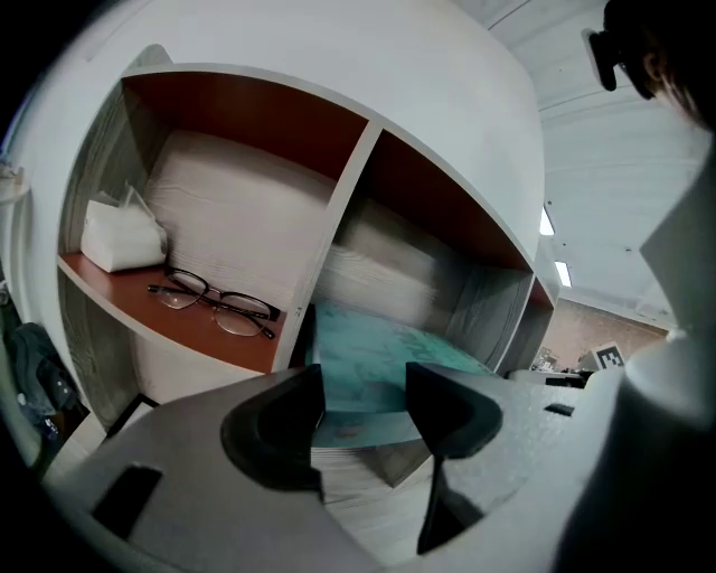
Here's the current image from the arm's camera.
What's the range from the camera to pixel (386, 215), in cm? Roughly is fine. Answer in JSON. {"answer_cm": 24}
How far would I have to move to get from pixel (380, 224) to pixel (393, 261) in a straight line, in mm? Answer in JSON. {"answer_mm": 61}
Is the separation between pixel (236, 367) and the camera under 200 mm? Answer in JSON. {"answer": true}
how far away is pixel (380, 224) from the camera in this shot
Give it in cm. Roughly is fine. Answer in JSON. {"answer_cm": 24}
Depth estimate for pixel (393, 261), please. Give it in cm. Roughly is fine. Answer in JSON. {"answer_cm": 26}
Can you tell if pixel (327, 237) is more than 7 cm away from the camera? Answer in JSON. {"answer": true}
